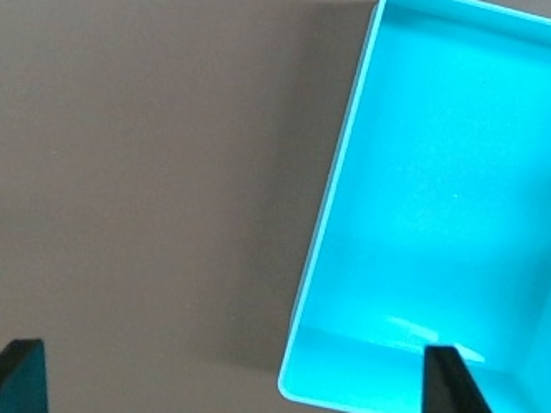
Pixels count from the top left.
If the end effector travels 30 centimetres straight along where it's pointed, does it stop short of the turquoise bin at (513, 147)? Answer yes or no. Yes
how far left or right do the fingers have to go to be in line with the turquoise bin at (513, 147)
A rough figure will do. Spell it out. Twenty-one centimetres to the right
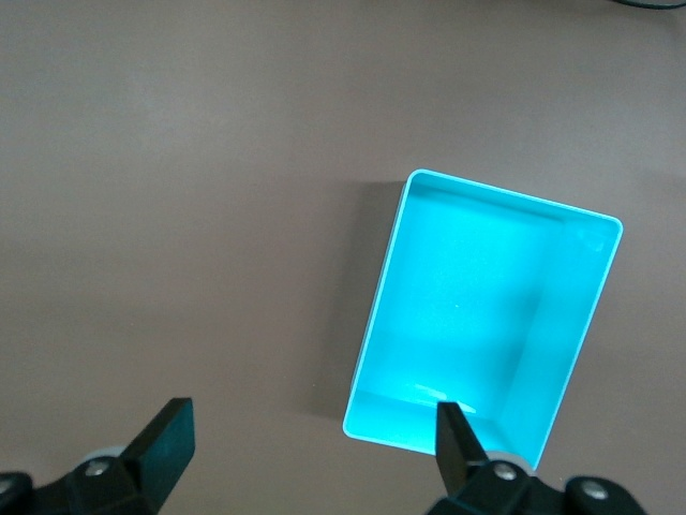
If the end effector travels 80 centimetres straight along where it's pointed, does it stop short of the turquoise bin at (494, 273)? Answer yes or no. No
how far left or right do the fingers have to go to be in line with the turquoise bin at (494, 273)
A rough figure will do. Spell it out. Twenty-two centimetres to the right
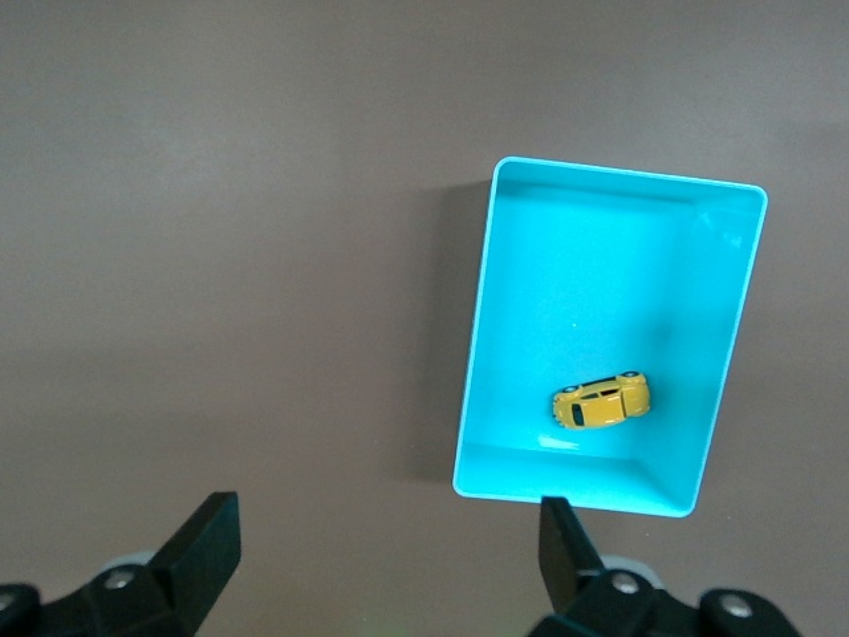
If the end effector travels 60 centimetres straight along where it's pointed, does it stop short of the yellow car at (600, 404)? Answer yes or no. No
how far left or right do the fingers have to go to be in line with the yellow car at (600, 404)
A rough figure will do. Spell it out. Twenty centimetres to the right
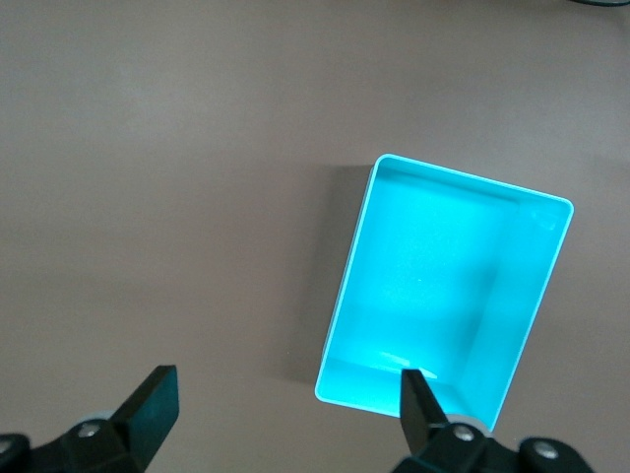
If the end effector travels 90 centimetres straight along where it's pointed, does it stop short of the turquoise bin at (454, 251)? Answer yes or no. No
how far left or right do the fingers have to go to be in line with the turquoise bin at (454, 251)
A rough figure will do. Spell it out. Twenty-one centimetres to the right
